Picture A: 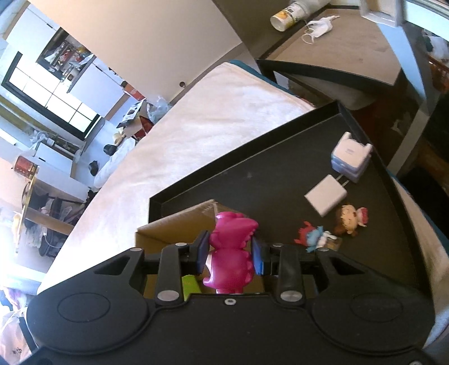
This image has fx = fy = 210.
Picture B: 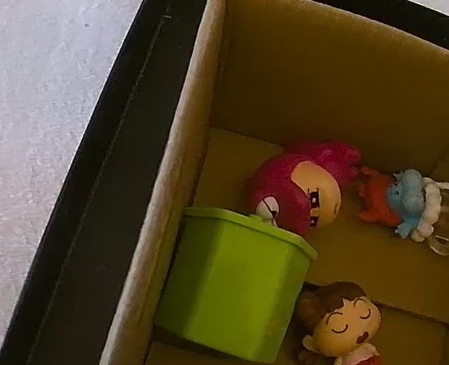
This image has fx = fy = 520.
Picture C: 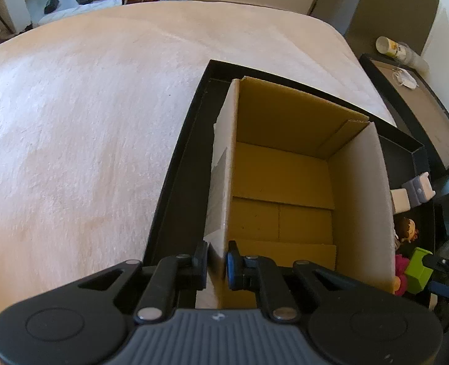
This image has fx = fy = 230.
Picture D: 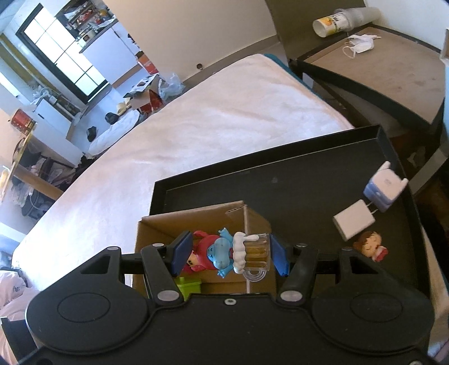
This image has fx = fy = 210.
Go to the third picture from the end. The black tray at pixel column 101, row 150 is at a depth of 0.241 meters.
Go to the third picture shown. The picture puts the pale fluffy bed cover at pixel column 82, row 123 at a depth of 0.241 meters.
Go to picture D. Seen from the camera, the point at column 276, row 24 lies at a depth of 0.445 meters.
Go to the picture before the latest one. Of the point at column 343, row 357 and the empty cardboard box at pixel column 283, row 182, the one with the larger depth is the empty cardboard box at pixel column 283, row 182.
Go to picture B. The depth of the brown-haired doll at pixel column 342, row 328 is 0.192 meters.
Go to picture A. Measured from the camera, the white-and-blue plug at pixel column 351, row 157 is 0.213 meters away.
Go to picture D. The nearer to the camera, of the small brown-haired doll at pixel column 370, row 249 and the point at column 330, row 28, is the small brown-haired doll at pixel column 370, row 249.
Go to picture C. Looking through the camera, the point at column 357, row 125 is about 0.191 meters away.
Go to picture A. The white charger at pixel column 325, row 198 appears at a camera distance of 0.235 meters.
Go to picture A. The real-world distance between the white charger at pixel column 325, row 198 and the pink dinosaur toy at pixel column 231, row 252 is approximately 0.166 meters.
